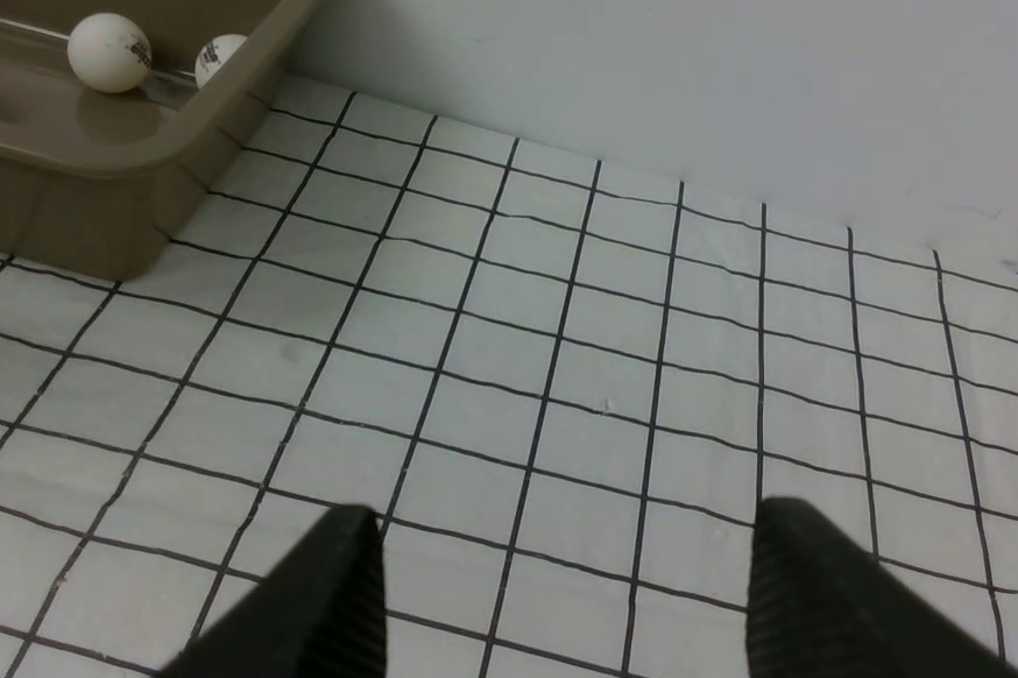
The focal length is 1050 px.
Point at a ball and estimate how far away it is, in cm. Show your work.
Position in the image: (106, 40)
Opposite edges: (109, 13), (109, 92)
Apparent span = 92 - 13 = 79 px
Real span ≈ 3.9 cm
Distance from the camera = focal length · real span / apparent span = 1050 · 3.9 / 79 = 51.8 cm
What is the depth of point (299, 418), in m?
0.423
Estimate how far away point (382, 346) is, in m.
0.459
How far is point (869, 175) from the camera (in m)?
0.568
